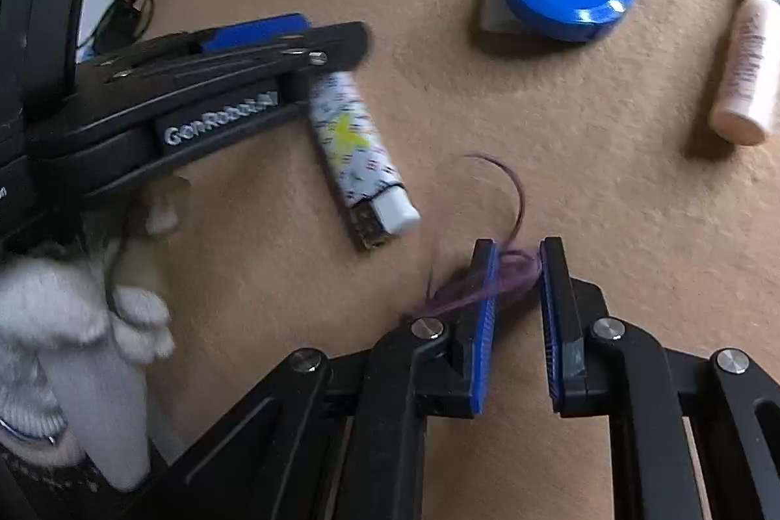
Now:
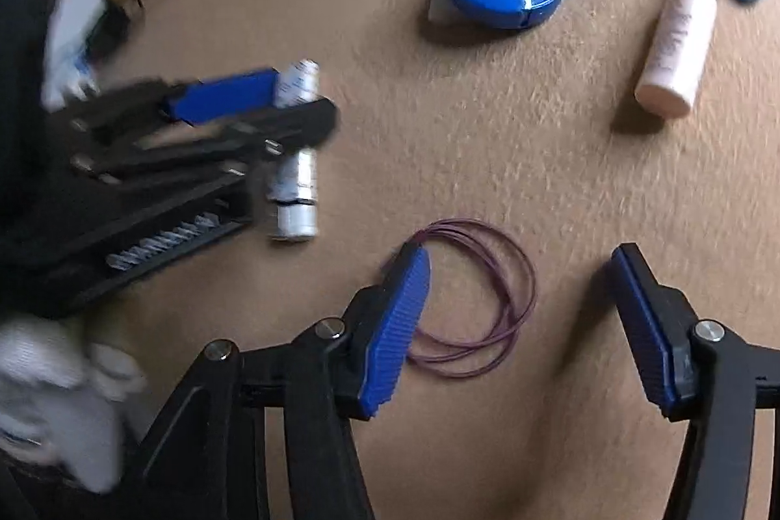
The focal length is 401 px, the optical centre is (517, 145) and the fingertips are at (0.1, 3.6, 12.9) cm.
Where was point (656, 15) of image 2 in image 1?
[725, 33]
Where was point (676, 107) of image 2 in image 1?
[753, 136]
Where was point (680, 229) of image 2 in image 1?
[750, 258]
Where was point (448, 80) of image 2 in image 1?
[507, 96]
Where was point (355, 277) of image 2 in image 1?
[401, 303]
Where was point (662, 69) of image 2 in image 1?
[740, 96]
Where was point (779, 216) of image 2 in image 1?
out of view
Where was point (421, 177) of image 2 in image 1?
[481, 203]
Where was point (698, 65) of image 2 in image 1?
[771, 91]
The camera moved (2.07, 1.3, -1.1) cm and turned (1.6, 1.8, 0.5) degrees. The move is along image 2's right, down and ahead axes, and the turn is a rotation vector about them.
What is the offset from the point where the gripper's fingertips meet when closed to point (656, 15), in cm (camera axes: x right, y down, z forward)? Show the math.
In image 1: (725, 33)
Lens distortion: too large to triangulate
Estimated depth: about 16.2 cm
Right of the camera: about 6.1 cm
Down from the camera: about -5.7 cm
Offset = (right, down, depth) - fingertips = (6.1, -5.7, 16.2) - (0.1, 3.6, 12.9) = (6.0, -9.3, 3.3) cm
Would closing now pinch that exact spot? no
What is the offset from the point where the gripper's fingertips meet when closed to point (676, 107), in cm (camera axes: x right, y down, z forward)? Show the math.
In image 1: (753, 136)
Lens distortion: too large to triangulate
Estimated depth: about 13.4 cm
Right of the camera: about 5.6 cm
Down from the camera: about -1.4 cm
Offset = (right, down, depth) - fingertips = (5.6, -1.4, 13.4) - (0.1, 3.6, 12.9) = (5.5, -5.0, 0.5) cm
Would closing now pinch that exact spot? no
